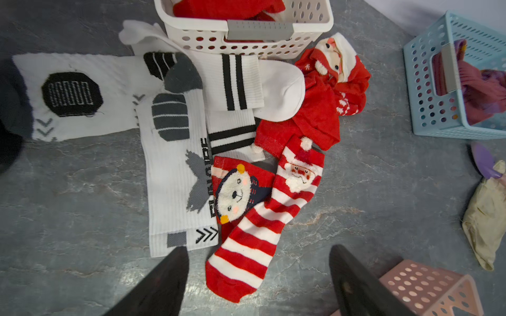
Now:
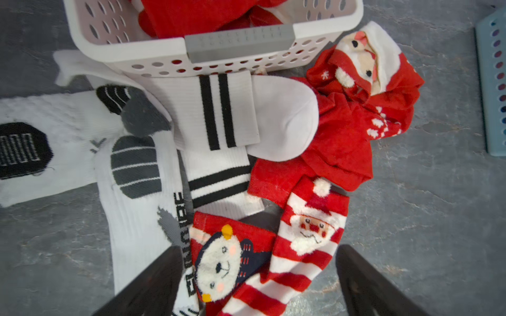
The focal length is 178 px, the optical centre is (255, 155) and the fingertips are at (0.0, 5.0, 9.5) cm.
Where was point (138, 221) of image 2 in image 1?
[171, 160]
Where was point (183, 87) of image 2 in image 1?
[210, 61]
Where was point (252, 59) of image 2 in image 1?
[261, 45]
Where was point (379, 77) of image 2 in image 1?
[343, 70]
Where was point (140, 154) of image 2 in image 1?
[176, 107]
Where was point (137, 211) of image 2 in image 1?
[170, 151]
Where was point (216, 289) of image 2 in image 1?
[232, 211]
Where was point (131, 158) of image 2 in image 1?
[168, 109]
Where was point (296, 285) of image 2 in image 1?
[290, 211]
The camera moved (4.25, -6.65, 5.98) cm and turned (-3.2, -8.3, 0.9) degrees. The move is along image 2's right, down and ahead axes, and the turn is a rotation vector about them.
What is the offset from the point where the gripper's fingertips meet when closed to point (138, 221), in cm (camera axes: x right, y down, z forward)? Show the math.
Match in image 1: (171, 160)
Lens distortion: small
Without the rotation = (171, 160) rotated by (3.2, 8.3, -0.9) degrees = (201, 151)
Disparity in y = 151 - 221 = -70 px
Pixels from centre = 151 - 155 = -4 px
Depth = (focal length · move down - pixels from centre · move ahead) / disparity = (178 · (-6.65) - (-4) · 5.98) / (-70) = (-1183.7 - (-23.92)) / (-70) = -1159.78 / (-70) = 16.6 cm
Right of the camera ≈ -10.9 cm
Down from the camera ≈ 5.8 cm
From the fingertips = (right, down, depth) - fingertips = (-10.9, 5.8, 16.6) - (0.0, 5.0, 9.5) = (-10.9, 0.8, 7.1) cm
Is that point where the fingertips would close? no
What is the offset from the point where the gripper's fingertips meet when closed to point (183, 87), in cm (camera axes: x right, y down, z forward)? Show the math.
Match in image 1: (210, 61)
Lens distortion: small
Without the rotation = (210, 61) rotated by (3.2, 8.3, -0.9) degrees = (234, 51)
Disparity in x = 234 - 183 = 51 px
Pixels from centre = 234 - 255 = -21 px
Depth = (focal length · move right - pixels from centre · move ahead) / disparity = (178 · 4.25 - (-21) · 5.98) / 51 = (756.5 - (-125.58)) / 51 = 882.08 / 51 = 17.3 cm
Right of the camera ≈ -7.0 cm
Down from the camera ≈ -6.2 cm
From the fingertips = (right, down, depth) - fingertips = (-7.0, -6.2, 17.3) - (0.0, 5.0, 9.5) = (-7.0, -11.2, 7.8) cm
Is that point where the fingertips would close? no
